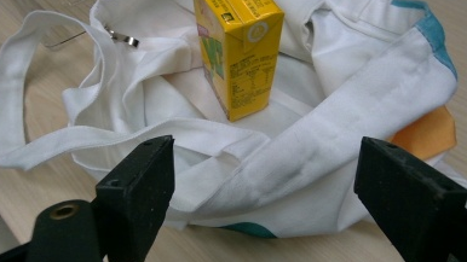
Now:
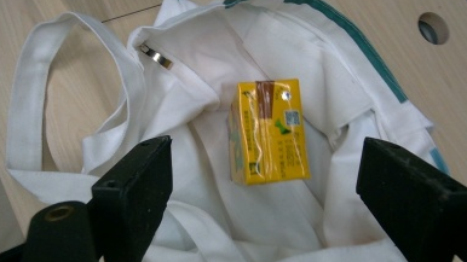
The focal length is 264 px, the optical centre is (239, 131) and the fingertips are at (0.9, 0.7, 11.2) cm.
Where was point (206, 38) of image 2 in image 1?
[163, 20]
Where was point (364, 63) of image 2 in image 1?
out of view
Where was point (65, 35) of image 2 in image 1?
[35, 49]
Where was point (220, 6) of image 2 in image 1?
out of view
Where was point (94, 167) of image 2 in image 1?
[79, 111]
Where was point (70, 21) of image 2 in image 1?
[38, 32]
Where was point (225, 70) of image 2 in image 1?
[187, 29]
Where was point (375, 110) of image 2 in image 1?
[329, 5]
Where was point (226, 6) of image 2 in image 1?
out of view
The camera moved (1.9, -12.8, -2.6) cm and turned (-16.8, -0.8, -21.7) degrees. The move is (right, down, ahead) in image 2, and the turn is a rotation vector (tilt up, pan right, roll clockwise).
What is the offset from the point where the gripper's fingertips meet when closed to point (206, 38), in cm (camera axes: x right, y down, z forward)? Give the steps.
Same point in image 1: (163, 20)
Lens distortion: small
Corrected for the turn = (163, 20) rotated by (16.8, 0.8, 21.7) degrees = (224, -111)
Parallax in y = -111 - 38 = -149 px
Pixels from centre = -111 - 131 = -242 px
Depth = (focal length * move down - pixels from centre * move ahead) / parallax = (264 * (-12.8) - (-242) * (-2.6)) / (-149) = (-3379.2 - 629.2) / (-149) = -4008.4 / (-149) = 26.9 cm
Right of the camera = (x - centre x) * depth / focal length = (206 - 239) * 26.9 / 264 = -3.4 cm
Down from the camera = (y - centre y) * depth / focal length = (38 - 131) * 26.9 / 264 = -9.5 cm
Offset = (right, down, depth) - fingertips = (-3.4, -9.5, 26.9) - (0.9, 0.7, 11.2) = (-4.3, -10.2, 15.7) cm
If I closed now, would that point be between the fingertips? no
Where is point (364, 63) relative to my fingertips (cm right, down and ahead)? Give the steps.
Same point in image 1: out of view, so can't triangulate
Depth by eye ≈ 23.8 cm
Right of the camera = (x - centre x) * depth / focal length = (364 - 239) * 23.8 / 264 = 11.3 cm
Down from the camera = (y - centre y) * depth / focal length = (63 - 131) * 23.8 / 264 = -6.1 cm
Offset = (right, down, depth) - fingertips = (11.3, -6.1, 23.8) - (0.9, 0.7, 11.2) = (10.4, -6.8, 12.6) cm
If I closed now, would that point be between the fingertips? no
